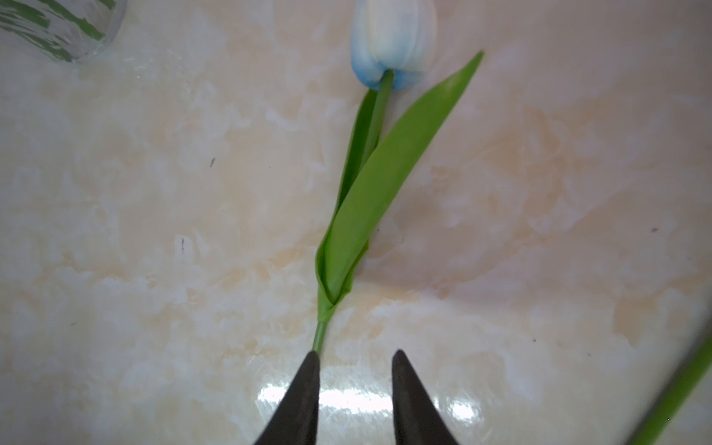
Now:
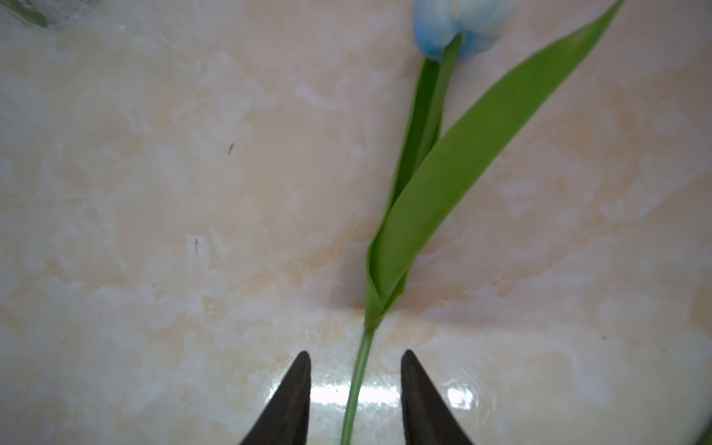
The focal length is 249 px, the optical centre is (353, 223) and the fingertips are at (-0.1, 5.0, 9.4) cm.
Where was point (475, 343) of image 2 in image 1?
[417, 340]
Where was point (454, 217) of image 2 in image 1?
[398, 226]
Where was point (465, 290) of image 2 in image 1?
[409, 291]
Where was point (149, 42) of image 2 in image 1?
[151, 73]
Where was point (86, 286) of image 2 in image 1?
[94, 276]
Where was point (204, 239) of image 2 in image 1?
[189, 239]
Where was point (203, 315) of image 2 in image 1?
[187, 305]
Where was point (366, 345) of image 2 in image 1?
[319, 337]
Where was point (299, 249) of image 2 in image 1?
[267, 250]
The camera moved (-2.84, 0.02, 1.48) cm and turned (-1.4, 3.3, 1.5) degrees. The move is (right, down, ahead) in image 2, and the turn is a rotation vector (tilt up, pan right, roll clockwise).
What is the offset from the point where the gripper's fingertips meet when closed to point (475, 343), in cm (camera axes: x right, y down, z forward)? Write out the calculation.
Match in image 1: (417, 340)
Lens distortion: small
Without the rotation = (417, 340) rotated by (1.4, -3.3, -1.5) degrees = (404, 330)
Shift in x = 404 - 475 = -71 px
Pixels from centre = 404 - 353 = 51 px
Depth = (focal length * move right - pixels from centre * move ahead) / shift = (249 * (-2.84) - 51 * 1.48) / (-71) = (-707.16 - 75.48) / (-71) = -782.64 / (-71) = 11.0 cm
Right of the camera ≈ 5.4 cm
Down from the camera ≈ 4.9 cm
Offset = (right, down, depth) - fingertips = (5.4, 4.9, 11.0) - (-0.1, 5.0, 9.4) = (5.5, -0.1, 1.6) cm
Between the fingers? no
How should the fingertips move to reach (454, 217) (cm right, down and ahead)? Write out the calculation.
Match in image 1: (398, 226)
Lens distortion: small
Without the rotation = (398, 226) rotated by (1.4, -3.3, -1.5) degrees = (383, 219)
Shift in x = 383 - 454 = -71 px
Pixels from centre = 383 - 353 = 30 px
Depth = (focal length * move right - pixels from centre * move ahead) / shift = (249 * (-2.84) - 30 * 1.48) / (-71) = (-707.16 - 44.4) / (-71) = -751.56 / (-71) = 10.6 cm
Right of the camera = (x - centre x) * depth / focal length = (454 - 353) * 10.6 / 249 = 4.3 cm
Down from the camera = (y - centre y) * depth / focal length = (217 - 223) * 10.6 / 249 = -0.3 cm
Offset = (right, down, depth) - fingertips = (4.3, -0.3, 10.6) - (-0.1, 5.0, 9.4) = (4.4, -5.3, 1.2) cm
Between the fingers? no
